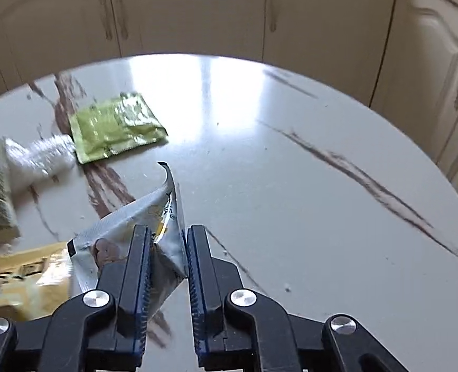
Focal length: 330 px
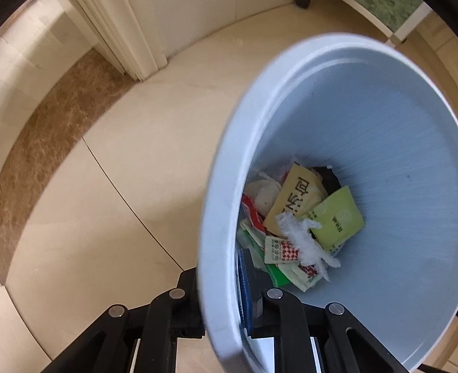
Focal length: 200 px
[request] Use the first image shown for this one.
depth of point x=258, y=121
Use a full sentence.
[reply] The distance from the camera to point x=258, y=121 comes out to 28.7 cm.
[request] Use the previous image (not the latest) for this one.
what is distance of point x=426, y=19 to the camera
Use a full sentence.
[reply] Point x=426, y=19 is at a depth of 69.3 cm.
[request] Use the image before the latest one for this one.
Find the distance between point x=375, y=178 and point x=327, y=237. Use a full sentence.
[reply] Point x=375, y=178 and point x=327, y=237 sit about 7.6 cm from each other.
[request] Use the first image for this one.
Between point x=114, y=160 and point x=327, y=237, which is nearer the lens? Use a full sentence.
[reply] Of point x=327, y=237 and point x=114, y=160, the one in front from the camera's view is point x=327, y=237.
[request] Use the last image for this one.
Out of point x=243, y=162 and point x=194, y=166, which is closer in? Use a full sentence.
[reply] Of point x=194, y=166 and point x=243, y=162, the one nearer the lens is point x=243, y=162.
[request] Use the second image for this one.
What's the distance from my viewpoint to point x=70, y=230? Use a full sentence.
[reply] The estimated depth of point x=70, y=230 from the camera is 28.9 cm.
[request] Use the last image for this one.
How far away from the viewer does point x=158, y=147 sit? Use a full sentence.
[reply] Measured from the camera, point x=158, y=147 is 32.9 cm away.
